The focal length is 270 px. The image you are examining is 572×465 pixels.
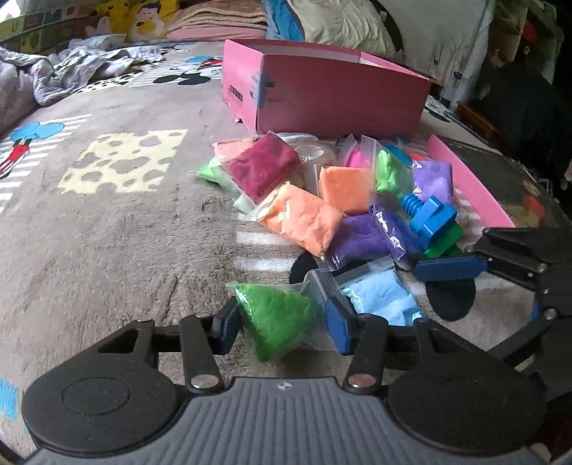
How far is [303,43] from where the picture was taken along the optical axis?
398 millimetres

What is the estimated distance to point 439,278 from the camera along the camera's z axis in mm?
174

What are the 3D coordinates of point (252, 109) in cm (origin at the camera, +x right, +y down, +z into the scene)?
(-3.7, -15.2, 28.9)

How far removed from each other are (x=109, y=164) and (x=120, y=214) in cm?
9.7

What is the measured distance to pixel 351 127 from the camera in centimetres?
33.6

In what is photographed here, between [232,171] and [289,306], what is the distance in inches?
4.85

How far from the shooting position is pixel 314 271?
0.174 m

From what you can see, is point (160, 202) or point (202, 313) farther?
point (160, 202)

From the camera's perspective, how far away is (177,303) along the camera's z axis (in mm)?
160

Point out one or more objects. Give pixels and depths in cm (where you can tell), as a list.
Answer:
- clear plastic bag [277, 317]
- blue-and-green plastic toy bolt [433, 222]: 18.5 cm
- dark red clay bag [262, 166]: 21.0 cm
- grey cartoon-print bed blanket [107, 229]: 19.0 cm
- open pink cardboard box [336, 97]: 29.3 cm
- pale blue clay bag [382, 298]: 16.6 cm

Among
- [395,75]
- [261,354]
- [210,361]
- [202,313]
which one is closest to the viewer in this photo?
[210,361]

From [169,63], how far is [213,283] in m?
0.790

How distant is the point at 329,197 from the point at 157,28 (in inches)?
68.09

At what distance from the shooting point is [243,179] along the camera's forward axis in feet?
0.684

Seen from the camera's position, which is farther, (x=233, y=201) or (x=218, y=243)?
(x=233, y=201)

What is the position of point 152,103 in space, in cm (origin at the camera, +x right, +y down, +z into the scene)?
(-23.0, -23.6, 38.3)

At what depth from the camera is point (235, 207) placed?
224mm

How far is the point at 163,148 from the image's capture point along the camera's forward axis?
0.916 feet
